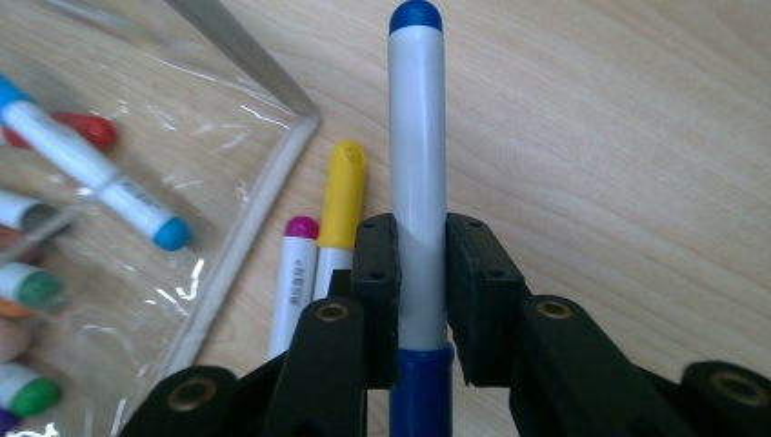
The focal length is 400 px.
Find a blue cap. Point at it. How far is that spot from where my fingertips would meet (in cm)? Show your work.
Where the fingertips would meet: at (416, 241), depth: about 11.2 cm
Blue cap: at (171, 235), depth: about 16.3 cm
Forward = object depth - fingertip depth = 16.3 - 11.2 = 5.1 cm
Right of the fingertips: about -9.7 cm
Down from the fingertips: about 0.1 cm
Total distance = sqrt(forward^2 + right^2 + down^2) = sqrt(5.1^2 + (-9.7)^2 + 0.1^2) = 11.0 cm
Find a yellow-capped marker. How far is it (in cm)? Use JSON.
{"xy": [346, 173], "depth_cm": 16.5}
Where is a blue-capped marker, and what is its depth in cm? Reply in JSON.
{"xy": [420, 396], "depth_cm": 9.4}
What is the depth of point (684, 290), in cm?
16.1
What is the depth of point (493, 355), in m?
0.077
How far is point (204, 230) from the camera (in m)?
0.181
